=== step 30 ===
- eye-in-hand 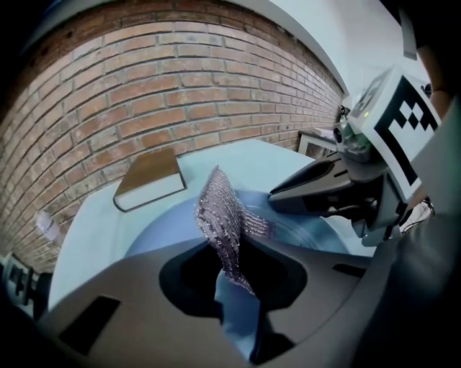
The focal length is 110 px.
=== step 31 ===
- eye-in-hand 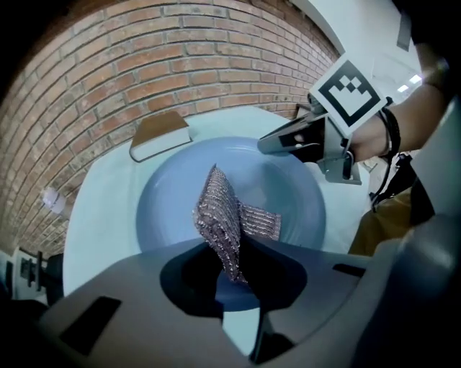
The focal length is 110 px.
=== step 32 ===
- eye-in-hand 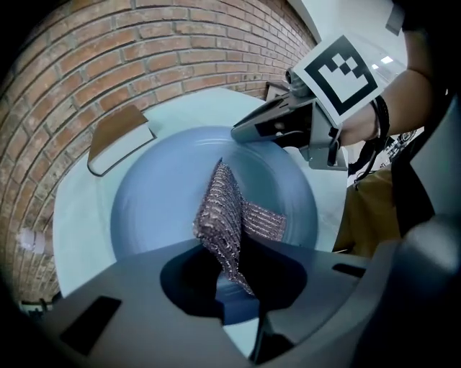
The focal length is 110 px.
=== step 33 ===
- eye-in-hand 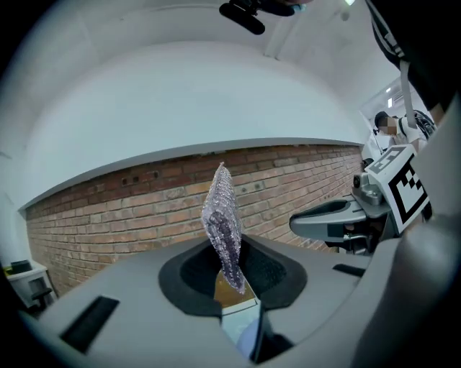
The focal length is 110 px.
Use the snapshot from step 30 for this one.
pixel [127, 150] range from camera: 28.7cm
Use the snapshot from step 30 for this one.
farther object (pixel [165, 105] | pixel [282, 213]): Pixel [165, 105]
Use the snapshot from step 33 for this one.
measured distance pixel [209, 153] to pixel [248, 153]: 23.8cm
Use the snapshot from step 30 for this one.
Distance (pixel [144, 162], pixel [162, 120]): 15.4cm
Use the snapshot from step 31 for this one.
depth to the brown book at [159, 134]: 22.7cm
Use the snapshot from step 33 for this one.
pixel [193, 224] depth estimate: 50.0cm
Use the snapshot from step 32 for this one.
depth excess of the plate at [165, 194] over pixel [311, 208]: 3.2cm
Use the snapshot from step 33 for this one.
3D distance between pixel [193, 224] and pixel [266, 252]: 50.7cm
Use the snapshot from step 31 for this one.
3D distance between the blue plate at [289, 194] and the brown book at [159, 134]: 29.6cm
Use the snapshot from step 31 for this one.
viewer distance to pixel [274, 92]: 53.3cm
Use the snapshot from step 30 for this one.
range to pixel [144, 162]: 28.1cm
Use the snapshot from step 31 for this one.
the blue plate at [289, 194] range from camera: 14.3cm
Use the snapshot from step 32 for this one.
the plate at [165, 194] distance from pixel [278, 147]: 17.6cm
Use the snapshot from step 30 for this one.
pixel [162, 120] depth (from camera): 30.9cm
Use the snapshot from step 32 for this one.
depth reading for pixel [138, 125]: 16.7cm
